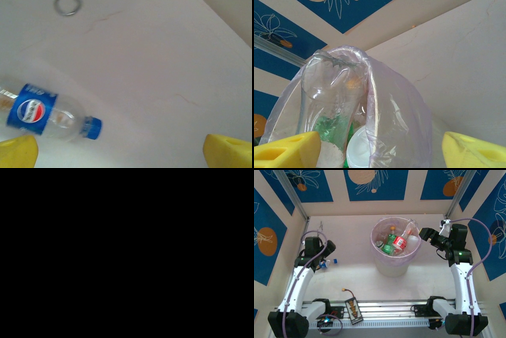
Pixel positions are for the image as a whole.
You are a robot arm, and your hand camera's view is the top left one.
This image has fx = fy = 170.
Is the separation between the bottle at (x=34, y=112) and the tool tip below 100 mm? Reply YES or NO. NO
